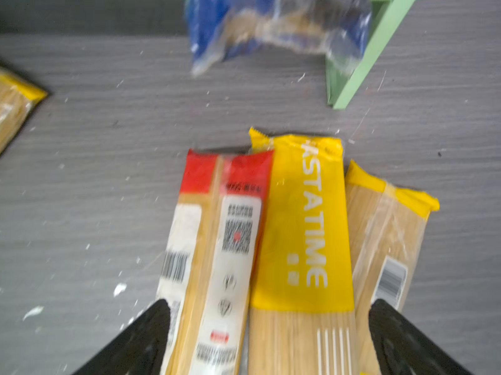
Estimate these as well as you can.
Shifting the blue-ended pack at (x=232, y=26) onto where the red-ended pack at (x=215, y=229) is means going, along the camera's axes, 3.0 cm to the left, 8.9 cm down and 8.9 cm forward.
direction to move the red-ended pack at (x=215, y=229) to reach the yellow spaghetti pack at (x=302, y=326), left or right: right
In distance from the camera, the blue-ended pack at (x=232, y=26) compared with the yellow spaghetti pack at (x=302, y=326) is closer.
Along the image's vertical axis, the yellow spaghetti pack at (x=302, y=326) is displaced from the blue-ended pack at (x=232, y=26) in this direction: down.
